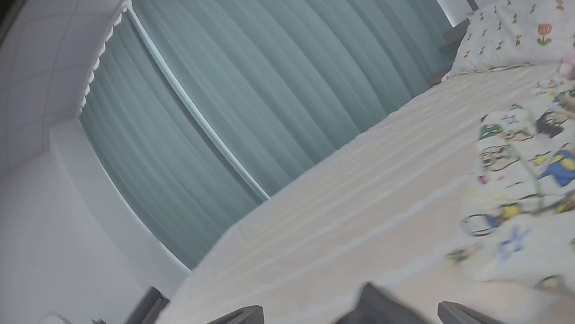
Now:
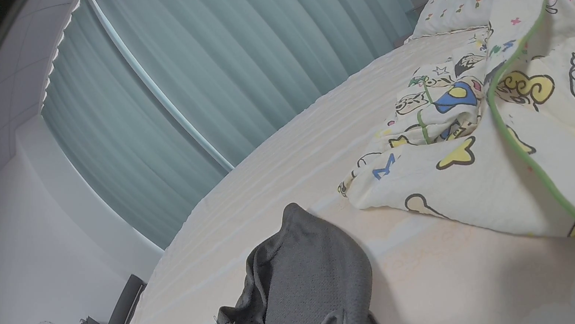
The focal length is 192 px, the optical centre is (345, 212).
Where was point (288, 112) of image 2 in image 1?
[326, 146]
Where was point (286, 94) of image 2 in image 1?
[324, 127]
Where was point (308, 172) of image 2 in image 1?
[384, 222]
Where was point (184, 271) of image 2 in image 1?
[221, 306]
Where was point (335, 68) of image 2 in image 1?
[373, 104]
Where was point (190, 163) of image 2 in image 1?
[226, 187]
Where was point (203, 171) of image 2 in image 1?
[237, 196]
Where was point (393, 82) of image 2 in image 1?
[452, 126]
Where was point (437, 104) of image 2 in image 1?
[554, 175]
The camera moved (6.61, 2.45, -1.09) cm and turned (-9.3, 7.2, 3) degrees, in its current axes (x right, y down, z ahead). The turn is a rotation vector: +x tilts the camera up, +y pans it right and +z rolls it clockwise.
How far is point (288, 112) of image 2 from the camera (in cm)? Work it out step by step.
Match in image 1: (326, 146)
Lens distortion: too large to triangulate
Estimated depth: about 116.0 cm
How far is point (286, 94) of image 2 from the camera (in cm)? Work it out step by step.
Match in image 1: (324, 127)
Lens distortion: too large to triangulate
Estimated depth: about 108.5 cm
